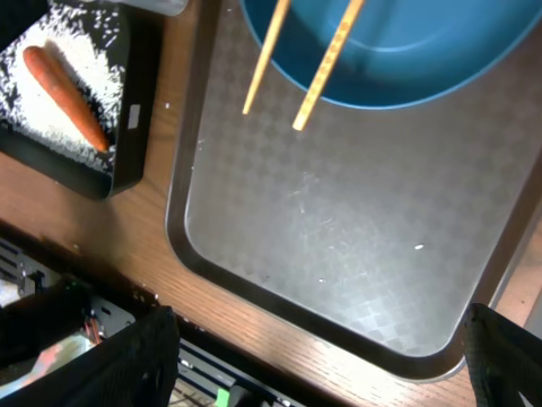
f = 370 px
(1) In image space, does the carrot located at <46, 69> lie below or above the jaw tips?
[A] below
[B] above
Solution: [B]
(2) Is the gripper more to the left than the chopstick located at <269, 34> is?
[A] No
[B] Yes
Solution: [A]
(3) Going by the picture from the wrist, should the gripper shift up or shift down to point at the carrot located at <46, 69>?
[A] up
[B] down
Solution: [A]
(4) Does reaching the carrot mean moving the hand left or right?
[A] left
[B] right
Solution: [A]
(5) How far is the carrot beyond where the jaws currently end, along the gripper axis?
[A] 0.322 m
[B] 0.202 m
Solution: [A]
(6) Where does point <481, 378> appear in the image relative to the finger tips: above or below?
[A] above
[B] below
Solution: [B]
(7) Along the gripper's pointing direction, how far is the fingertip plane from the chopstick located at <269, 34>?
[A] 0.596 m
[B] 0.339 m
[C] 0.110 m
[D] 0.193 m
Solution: [D]
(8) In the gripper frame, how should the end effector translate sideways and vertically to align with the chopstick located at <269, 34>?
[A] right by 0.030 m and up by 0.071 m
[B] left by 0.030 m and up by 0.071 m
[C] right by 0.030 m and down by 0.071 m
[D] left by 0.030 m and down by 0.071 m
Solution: [B]
